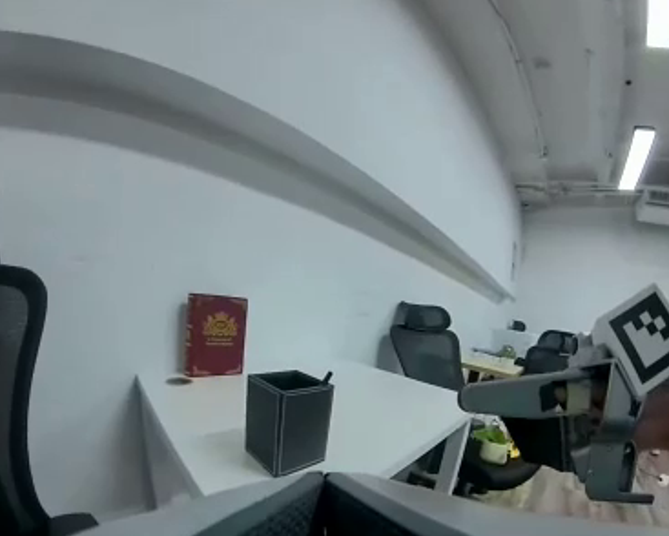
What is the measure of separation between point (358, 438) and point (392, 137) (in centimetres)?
118.9

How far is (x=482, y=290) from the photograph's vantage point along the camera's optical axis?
2.817 metres

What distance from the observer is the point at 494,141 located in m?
2.786

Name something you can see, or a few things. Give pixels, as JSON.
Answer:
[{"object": "pen", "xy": [329, 376]}]

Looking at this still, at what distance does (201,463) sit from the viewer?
0.269 m

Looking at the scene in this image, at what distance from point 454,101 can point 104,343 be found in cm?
240.3

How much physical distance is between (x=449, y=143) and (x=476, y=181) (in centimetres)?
57.7

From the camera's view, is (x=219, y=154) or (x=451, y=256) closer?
(x=219, y=154)

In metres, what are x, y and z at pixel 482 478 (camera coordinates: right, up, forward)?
(0.557, -0.728, 0.735)

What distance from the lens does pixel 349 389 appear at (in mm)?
691

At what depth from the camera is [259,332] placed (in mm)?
851

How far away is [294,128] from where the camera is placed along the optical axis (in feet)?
2.617

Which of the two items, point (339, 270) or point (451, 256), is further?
point (451, 256)

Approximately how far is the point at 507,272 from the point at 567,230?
5.560ft

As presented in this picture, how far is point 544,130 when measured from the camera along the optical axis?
264.6 centimetres

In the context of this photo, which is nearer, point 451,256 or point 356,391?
point 356,391

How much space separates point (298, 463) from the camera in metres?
0.286

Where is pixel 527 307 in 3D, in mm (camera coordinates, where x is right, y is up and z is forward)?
(3015, -471, 3803)
